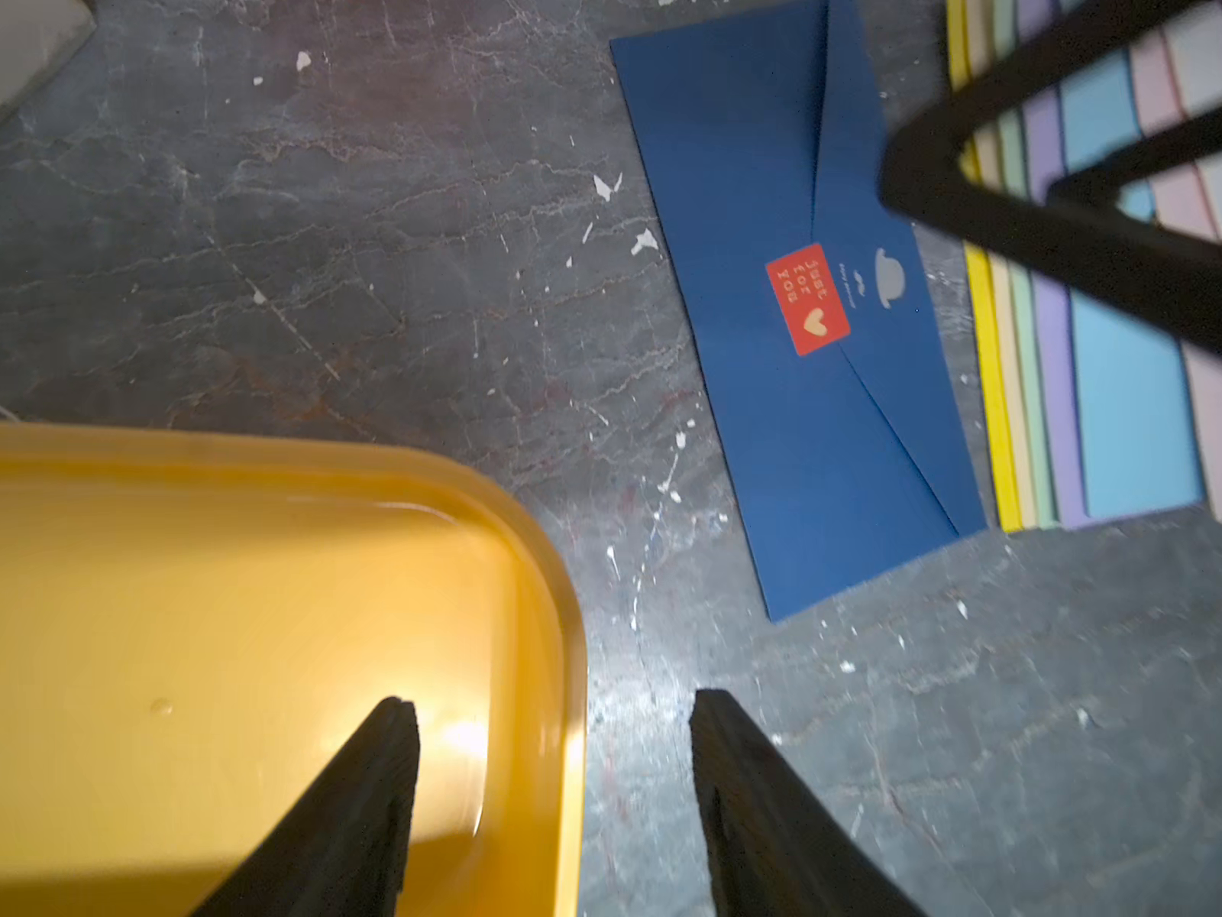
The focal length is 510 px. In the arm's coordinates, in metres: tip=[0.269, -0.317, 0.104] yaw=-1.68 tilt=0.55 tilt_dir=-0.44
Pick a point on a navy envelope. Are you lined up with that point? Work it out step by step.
Navy envelope: at (799, 317)
Spot straight below the gripper: (507, 604)
Error right in the image: about 0.117 m
Error up in the image: about 0.100 m
Image right, in the arm's axes = (cos(yaw), sin(yaw)) = (cos(-1.68), sin(-1.68)) = (-0.109, -0.994)
Image up, in the arm's axes = (-sin(yaw), cos(yaw)) = (0.994, -0.109)
Move = error right * image right + error up * image up = 0.117 * (-0.109, -0.994) + 0.100 * (0.994, -0.109) = (0.087, -0.127) m
Goal = tip + move = (0.269, -0.317) + (0.087, -0.127) = (0.356, -0.444) m
Length of the move = sqrt(0.087^2 + (-0.127)^2) = 0.154 m
Lined up (within 0.02 m)? 0.154 >= 0.02, so no
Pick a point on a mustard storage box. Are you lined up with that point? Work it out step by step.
Mustard storage box: at (141, 595)
Spot straight below the gripper: (507, 604)
Error right in the image: about -0.116 m
Error up in the image: about 0.007 m
Image right, in the arm's axes = (cos(yaw), sin(yaw)) = (cos(-1.68), sin(-1.68)) = (-0.109, -0.994)
Image up, in the arm's axes = (-sin(yaw), cos(yaw)) = (0.994, -0.109)
Move = error right * image right + error up * image up = -0.116 * (-0.109, -0.994) + 0.007 * (0.994, -0.109) = (0.020, 0.115) m
Goal = tip + move = (0.269, -0.317) + (0.020, 0.115) = (0.289, -0.202) m
Length of the move = sqrt(0.020^2 + 0.115^2) = 0.117 m
Lined up (within 0.02 m)? 0.117 >= 0.02, so no
